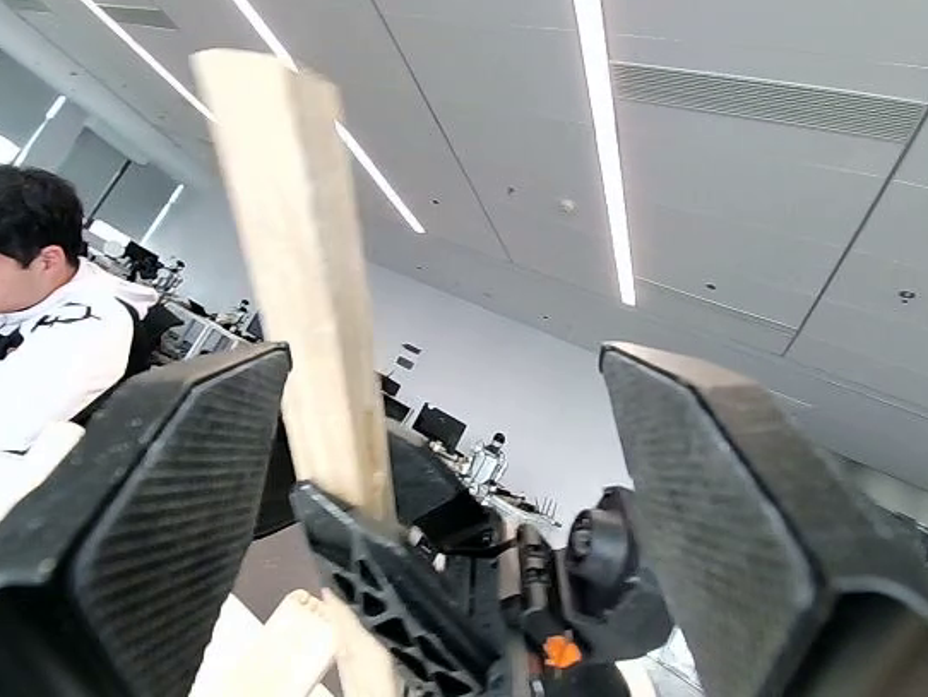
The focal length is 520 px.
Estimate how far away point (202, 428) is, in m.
0.068
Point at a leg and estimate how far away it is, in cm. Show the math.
Pixel: (293, 302)
Edge pixels: (259, 55), (374, 515)
Span in the image = √((374 - 259)² + (515 - 55)²) = 474 px
True span ≈ 12.3 cm
Depth = focal length · true span / span in the image = 520 · 12.3 / 474 = 13.5 cm
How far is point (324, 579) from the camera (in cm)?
14.9
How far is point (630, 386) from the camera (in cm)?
8.6
